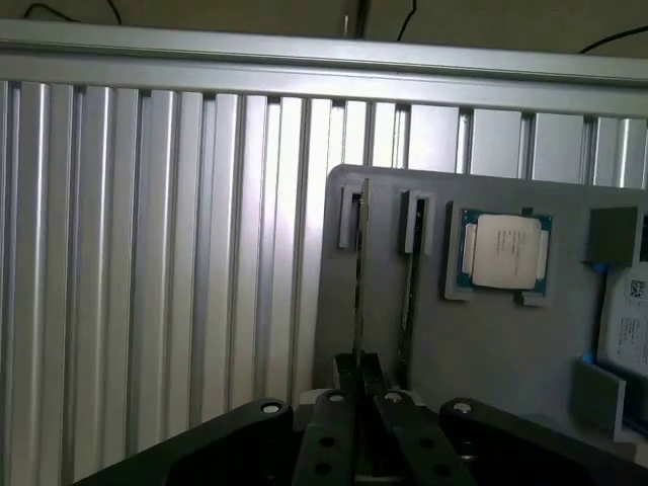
Input: Quick one: depth of the surface at (144, 245)? (in centimetres) Roughly is fine. Leave out the unit.
Output: 25
Input: How far does the surface at (317, 299) lie from the point of view of this shot? (in centimetres) Roughly is fine. Leave out the unit.
Output: 25
Input: Depth estimate for the grey holder plate seen at (487, 343), please. (in centimetres) Roughly is fine. Leave out the unit.
Output: 24
Input: For this image, determine the depth of the processor chip seen at (505, 254). (in centimetres) Roughly is fine. Leave out the unit.
Output: 23
Input: Any idea how far the grey holder plate seen at (487, 343) is from the processor chip seen at (505, 254)? (in centimetres) Roughly is fine. Leave out the unit.
Output: 6
Input: i need the depth for the surface at (390, 156)
(in centimetres) Roughly is fine. Leave out the unit.
Output: 25
Input: Quick check: how far is the surface at (144, 245) from the surface at (317, 299)? (in centimetres) Roughly is fine. Leave out the unit.
Output: 11
